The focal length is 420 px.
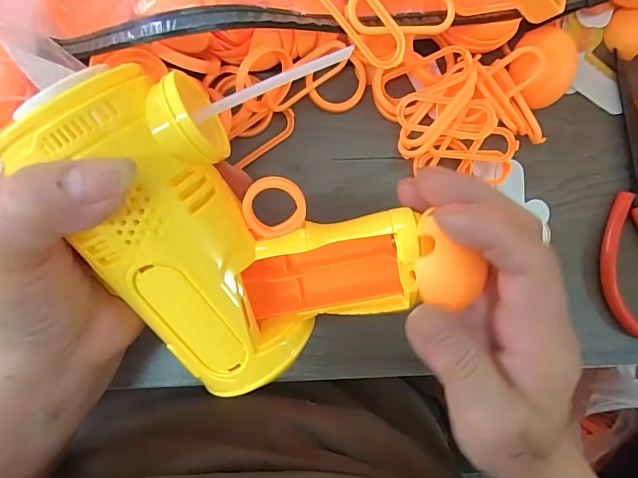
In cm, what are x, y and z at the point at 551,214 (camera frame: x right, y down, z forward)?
(14.3, -1.5, 25.6)

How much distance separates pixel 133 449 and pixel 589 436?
0.508 meters

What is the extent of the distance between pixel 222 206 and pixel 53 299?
0.215ft

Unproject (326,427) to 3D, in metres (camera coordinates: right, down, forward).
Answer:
(0.005, 0.111, 0.244)

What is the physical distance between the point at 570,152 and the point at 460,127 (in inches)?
3.03

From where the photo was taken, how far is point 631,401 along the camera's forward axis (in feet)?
1.262

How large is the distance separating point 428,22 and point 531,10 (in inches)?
1.85

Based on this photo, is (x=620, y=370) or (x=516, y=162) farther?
(x=620, y=370)

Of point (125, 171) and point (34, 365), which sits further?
point (34, 365)

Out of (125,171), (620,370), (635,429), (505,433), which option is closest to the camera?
(125,171)

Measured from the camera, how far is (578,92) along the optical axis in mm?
259

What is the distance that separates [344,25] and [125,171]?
13.1cm

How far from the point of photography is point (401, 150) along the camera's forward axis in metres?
0.245

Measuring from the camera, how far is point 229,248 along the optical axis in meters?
0.158

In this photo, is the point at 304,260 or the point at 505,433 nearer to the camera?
the point at 505,433

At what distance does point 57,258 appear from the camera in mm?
146

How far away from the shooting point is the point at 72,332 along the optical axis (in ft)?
0.521

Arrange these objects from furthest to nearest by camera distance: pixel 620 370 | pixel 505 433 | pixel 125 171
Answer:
pixel 620 370
pixel 505 433
pixel 125 171

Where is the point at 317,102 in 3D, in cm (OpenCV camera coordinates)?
(0.0, -8.0, 25.0)

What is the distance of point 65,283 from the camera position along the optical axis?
15.1 centimetres

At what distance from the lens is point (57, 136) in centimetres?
12.6

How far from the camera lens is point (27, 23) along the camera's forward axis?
209 mm

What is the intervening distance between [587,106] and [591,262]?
0.317 ft
